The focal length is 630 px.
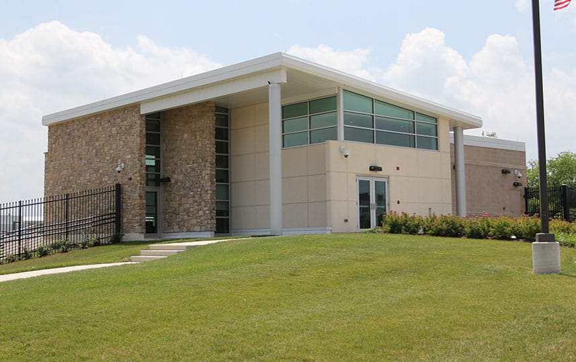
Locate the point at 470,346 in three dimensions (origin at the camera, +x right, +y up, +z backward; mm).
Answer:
(2163, -1964, -7402)

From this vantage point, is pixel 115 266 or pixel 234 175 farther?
pixel 234 175

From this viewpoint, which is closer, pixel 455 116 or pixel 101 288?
pixel 101 288

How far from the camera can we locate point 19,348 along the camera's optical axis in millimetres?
7773

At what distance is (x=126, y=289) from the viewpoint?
1091 cm

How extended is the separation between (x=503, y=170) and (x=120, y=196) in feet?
66.5

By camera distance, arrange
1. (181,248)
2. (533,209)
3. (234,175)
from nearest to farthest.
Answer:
(181,248)
(234,175)
(533,209)

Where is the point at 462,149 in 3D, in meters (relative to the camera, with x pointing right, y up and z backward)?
(8.36, 1.52, -30.06)

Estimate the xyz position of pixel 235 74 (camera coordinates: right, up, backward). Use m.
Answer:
(-1.83, 3.72, -21.80)

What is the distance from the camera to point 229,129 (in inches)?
1066

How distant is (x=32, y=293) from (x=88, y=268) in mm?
4753

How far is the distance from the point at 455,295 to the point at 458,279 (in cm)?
138

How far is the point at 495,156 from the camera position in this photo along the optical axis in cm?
3406

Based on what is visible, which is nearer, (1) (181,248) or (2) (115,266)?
(2) (115,266)

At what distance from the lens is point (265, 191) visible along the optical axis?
83.4 ft

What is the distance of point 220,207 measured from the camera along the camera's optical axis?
86.7ft

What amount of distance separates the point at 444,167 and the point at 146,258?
48.3 feet

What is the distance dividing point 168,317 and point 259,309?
4.37 feet

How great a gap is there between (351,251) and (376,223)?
9.69 metres

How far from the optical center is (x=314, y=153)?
23266 millimetres

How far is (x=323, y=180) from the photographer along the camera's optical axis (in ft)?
75.0

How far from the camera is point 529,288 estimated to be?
10078 millimetres

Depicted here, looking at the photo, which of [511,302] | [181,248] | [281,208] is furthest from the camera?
[281,208]
